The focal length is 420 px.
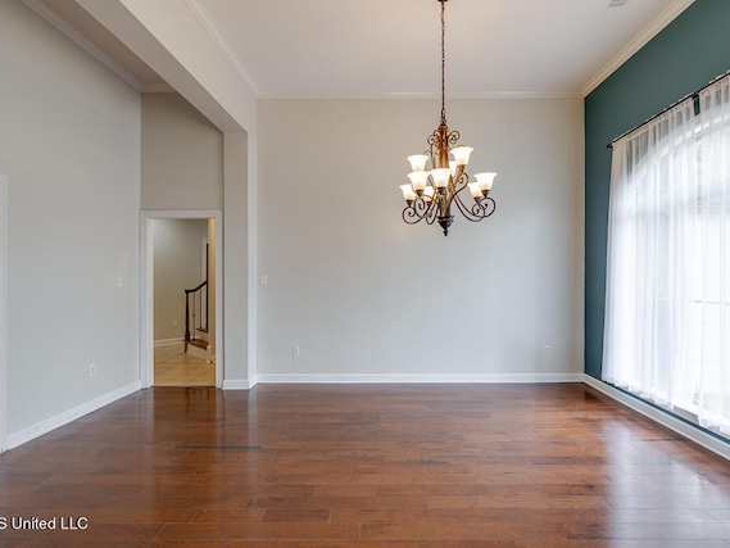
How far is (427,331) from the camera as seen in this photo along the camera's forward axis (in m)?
5.29

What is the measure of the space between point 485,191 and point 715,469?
8.27 ft

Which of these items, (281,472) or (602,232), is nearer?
(281,472)

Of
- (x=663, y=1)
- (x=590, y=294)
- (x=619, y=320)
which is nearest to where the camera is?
(x=663, y=1)

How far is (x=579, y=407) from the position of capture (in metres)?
4.23

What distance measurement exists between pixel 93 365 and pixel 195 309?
3.92 meters

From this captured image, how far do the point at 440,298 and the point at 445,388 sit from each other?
109 centimetres

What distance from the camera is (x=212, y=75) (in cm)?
400

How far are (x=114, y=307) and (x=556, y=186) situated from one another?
17.7 feet

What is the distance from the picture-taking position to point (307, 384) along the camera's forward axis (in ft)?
17.3

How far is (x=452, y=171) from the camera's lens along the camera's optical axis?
3.20 m

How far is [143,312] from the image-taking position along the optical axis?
5.22 m

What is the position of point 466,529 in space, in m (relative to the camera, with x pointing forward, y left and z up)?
(2.26, -0.55, -1.38)

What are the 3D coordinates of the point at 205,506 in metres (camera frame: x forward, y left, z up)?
(2.53, 0.93, -1.37)

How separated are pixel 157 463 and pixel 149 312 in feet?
8.38

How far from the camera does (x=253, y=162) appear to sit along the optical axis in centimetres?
528

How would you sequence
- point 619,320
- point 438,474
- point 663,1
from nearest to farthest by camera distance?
1. point 438,474
2. point 663,1
3. point 619,320

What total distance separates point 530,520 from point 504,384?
2912 mm

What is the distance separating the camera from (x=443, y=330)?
17.3 ft

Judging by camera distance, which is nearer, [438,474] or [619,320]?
[438,474]

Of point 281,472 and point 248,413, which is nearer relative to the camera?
point 281,472

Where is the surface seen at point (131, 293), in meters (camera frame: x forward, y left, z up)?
(5.10, 2.75, -0.23)

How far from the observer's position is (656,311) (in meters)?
3.65
